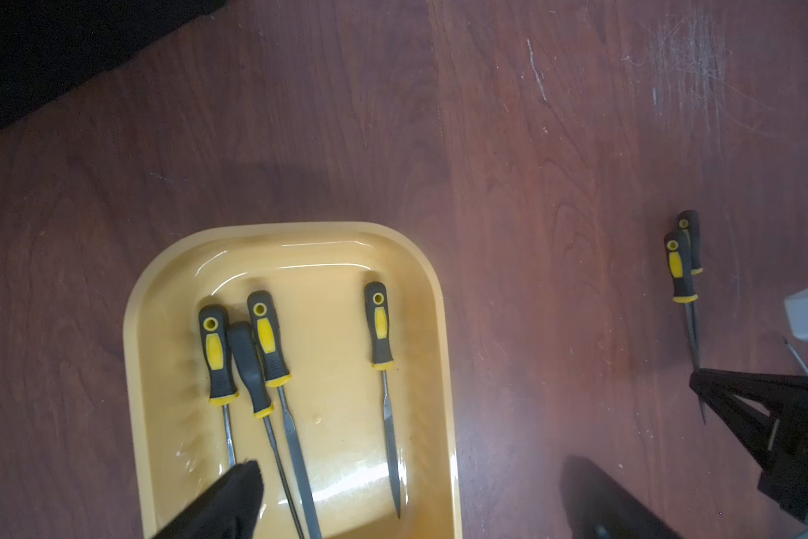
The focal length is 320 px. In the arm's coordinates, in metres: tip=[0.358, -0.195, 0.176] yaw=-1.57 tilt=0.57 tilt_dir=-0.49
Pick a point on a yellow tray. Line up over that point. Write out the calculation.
Yellow tray: pixel (313, 263)
Going straight down, the gripper lands at: (354, 360)
Offset right in the picture ≈ -0.030 m
Offset up in the picture ≈ 0.070 m
Picture right, in the arm's axes = (cos(yaw), sin(yaw)) = (cos(-1.57), sin(-1.57)) = (0.001, -1.000)
Picture up, in the arm's axes = (-sin(yaw), cos(yaw)) = (1.000, 0.001)
Move = offset right · picture right + offset up · picture up = -0.030 · (0.001, -1.000) + 0.070 · (1.000, 0.001) = (0.070, 0.030) m
Target = tip + move = (0.358, -0.195) + (0.070, 0.030) = (0.428, -0.165) m
Distance to move = √(0.070² + 0.030²) = 0.076 m
Lined up before the move (within 0.02 m)? 0.076 ≥ 0.02, so no
